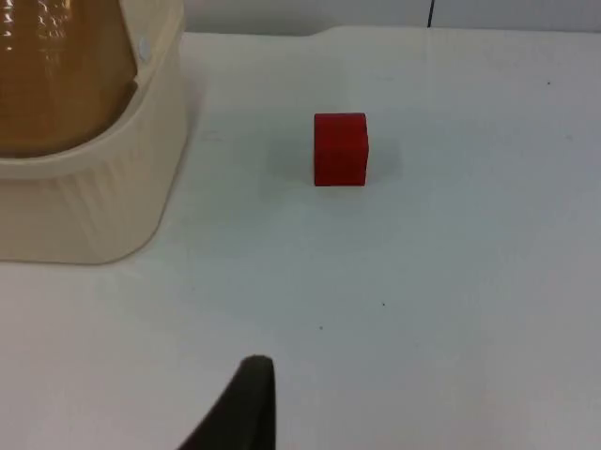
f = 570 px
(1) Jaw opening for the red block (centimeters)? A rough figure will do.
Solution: 5 centimetres
